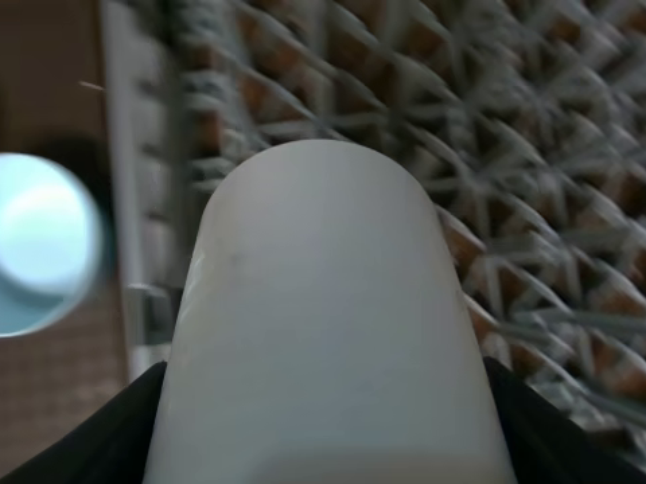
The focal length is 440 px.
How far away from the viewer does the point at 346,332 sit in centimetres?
7.0

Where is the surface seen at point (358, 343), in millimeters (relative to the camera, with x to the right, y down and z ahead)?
(6, 16, 69)

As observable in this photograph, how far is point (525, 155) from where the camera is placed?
0.311 metres

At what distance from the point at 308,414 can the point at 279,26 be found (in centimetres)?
32.4

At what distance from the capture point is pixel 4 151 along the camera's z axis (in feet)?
1.088

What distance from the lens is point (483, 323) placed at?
308mm

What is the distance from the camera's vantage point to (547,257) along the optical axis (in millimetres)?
303

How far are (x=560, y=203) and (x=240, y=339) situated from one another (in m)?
0.299

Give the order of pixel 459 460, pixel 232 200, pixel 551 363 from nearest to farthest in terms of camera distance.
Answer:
pixel 459 460 → pixel 232 200 → pixel 551 363

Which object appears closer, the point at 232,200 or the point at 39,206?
the point at 232,200

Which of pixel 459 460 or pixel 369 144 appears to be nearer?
pixel 459 460

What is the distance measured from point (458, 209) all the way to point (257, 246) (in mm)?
254

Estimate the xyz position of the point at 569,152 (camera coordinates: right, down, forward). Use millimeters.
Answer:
(176, -64, 311)

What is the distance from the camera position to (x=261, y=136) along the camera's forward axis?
1.044 feet

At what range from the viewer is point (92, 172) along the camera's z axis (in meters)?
0.329

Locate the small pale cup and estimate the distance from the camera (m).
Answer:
[322,296], 0.073 m

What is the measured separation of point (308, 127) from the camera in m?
0.316

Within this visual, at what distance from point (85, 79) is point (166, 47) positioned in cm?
9.1
